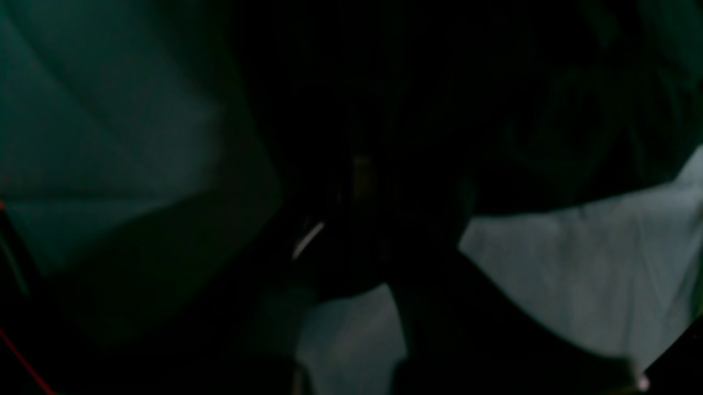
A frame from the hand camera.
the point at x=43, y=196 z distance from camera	7.9 cm.
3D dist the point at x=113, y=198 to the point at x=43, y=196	1.6 cm.
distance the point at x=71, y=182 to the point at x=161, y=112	3.0 cm.
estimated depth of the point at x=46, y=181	7.9 cm.
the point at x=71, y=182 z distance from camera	8.1 cm.
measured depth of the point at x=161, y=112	8.7 cm.
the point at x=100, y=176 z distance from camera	8.3 cm.
